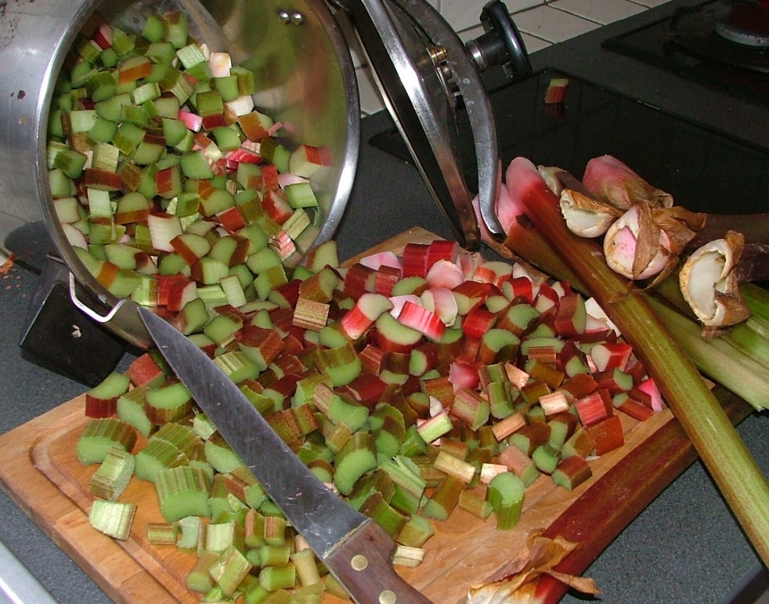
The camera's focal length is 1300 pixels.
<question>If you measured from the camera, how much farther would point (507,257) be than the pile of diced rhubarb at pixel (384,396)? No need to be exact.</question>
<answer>~0.12 meters.</answer>
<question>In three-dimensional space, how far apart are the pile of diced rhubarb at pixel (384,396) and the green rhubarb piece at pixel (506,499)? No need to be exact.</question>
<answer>~0.09 meters.</answer>
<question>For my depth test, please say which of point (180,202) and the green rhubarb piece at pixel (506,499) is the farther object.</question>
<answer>Point (180,202).</answer>
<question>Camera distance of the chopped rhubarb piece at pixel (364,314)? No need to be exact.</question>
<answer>~0.71 meters.</answer>
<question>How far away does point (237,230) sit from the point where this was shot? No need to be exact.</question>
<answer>~0.78 meters.</answer>
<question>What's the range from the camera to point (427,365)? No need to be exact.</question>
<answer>~0.70 meters.</answer>
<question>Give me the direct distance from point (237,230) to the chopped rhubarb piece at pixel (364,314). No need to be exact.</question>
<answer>~0.12 meters.</answer>
